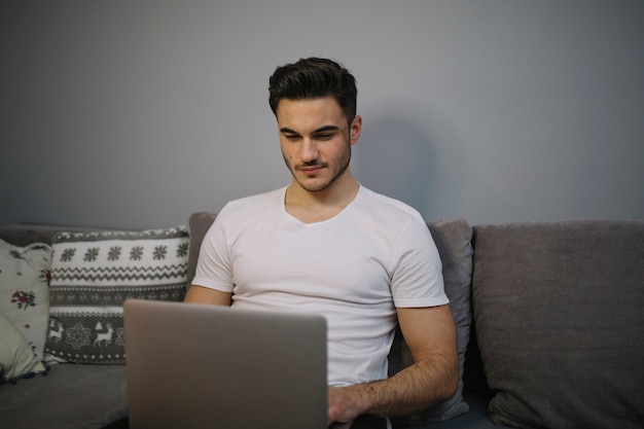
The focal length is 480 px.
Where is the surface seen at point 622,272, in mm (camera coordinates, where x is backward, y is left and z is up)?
(-1239, -782, -150)

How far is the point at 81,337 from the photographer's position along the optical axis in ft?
5.20

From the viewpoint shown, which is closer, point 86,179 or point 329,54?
point 329,54

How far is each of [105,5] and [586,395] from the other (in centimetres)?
218

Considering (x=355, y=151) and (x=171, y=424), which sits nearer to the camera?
(x=171, y=424)

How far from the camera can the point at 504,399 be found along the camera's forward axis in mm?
1242

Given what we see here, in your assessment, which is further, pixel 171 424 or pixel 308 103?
pixel 308 103

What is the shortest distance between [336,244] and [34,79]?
1.73 m

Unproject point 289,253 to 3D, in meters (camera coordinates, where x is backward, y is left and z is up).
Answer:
(-1.24, 0.08, -0.10)

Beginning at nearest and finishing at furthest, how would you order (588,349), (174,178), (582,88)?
1. (588,349)
2. (582,88)
3. (174,178)

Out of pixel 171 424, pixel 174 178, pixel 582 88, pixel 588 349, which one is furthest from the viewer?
pixel 174 178

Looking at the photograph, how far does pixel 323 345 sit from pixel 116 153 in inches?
64.5

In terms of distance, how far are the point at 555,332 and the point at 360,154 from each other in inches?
33.5

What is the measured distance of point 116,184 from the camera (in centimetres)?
204

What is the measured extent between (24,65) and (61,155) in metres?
0.44

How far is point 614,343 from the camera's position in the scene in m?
1.18

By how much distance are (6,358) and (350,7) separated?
1.59 meters

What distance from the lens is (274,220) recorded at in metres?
1.31

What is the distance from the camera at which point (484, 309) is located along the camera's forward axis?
4.37 feet

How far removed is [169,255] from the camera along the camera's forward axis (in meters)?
1.61

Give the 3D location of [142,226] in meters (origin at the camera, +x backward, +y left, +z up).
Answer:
(-2.03, 0.76, -0.05)

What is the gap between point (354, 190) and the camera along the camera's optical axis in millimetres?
1334

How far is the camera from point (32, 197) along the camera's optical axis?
2182mm
